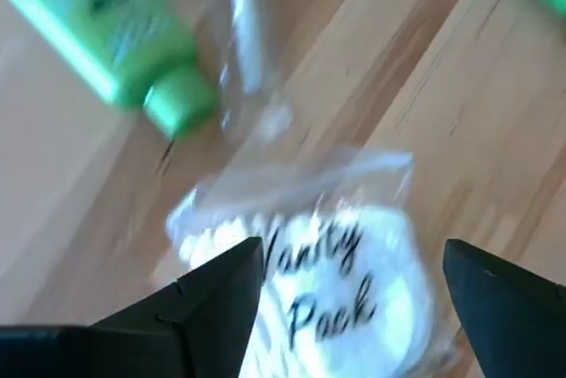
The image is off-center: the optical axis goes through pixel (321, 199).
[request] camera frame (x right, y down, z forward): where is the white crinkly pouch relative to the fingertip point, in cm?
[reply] (-0.1, 3.0, 1.7)
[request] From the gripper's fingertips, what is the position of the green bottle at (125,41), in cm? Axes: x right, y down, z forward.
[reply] (-7.5, -7.1, 0.5)
